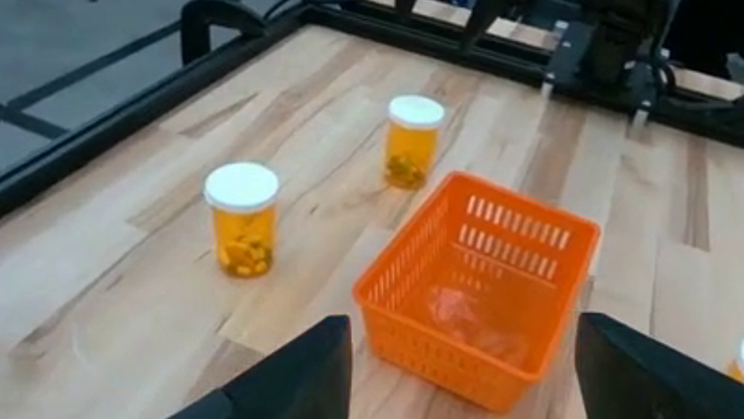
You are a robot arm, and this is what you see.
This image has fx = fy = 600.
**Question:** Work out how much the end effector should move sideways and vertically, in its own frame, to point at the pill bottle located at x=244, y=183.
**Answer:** The gripper should go 119 mm left and 43 mm down.

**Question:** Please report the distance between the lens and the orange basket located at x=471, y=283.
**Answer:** 431 mm from the camera.

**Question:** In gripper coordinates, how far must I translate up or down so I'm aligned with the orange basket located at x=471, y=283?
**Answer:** It's 124 mm down in the gripper's frame.

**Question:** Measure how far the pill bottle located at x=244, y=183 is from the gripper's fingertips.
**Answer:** The pill bottle located at x=244, y=183 is 300 mm away.

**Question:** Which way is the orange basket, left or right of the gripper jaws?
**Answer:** Right.

